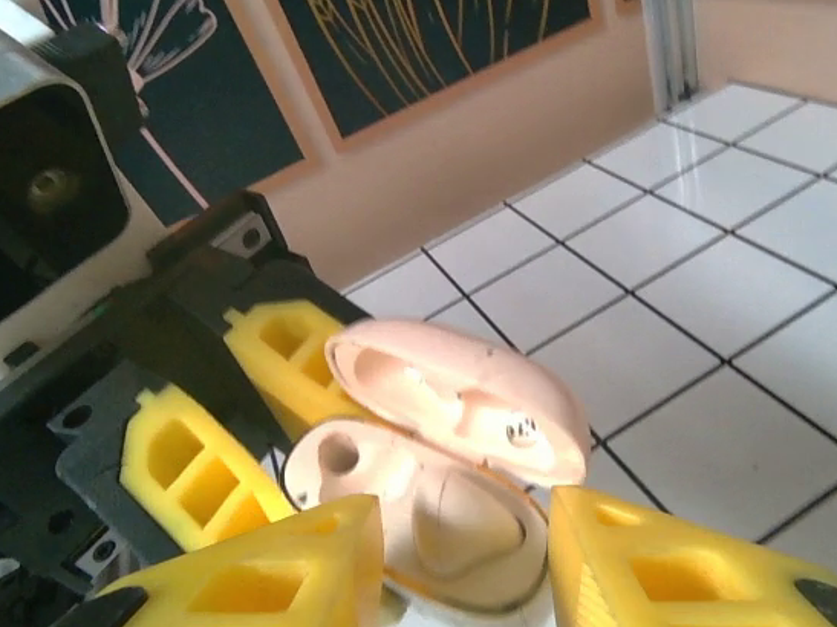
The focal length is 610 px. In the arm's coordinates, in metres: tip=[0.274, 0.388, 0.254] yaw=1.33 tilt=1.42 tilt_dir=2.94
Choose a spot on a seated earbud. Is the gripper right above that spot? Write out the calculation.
Seated earbud: pixel (473, 516)
Where the gripper would land: (485, 568)
Offset right in the image ≈ 0.000 m
Offset up in the image ≈ 0.006 m
Image right, in the arm's axes = (cos(yaw), sin(yaw)) = (cos(1.33), sin(1.33)) = (0.238, 0.971)
Image up, in the arm's axes = (-sin(yaw), cos(yaw)) = (-0.971, 0.238)
Move = offset right * image right + offset up * image up = 0.000 * (0.238, 0.971) + 0.006 * (-0.971, 0.238) = (-0.006, 0.001) m
Goal = tip + move = (0.274, 0.388) + (-0.006, 0.001) = (0.268, 0.389) m
Distance to move = sqrt((-0.006)^2 + 0.001^2) = 0.006 m
Lined up (within 0.02 m)? 0.006 < 0.02, so yes
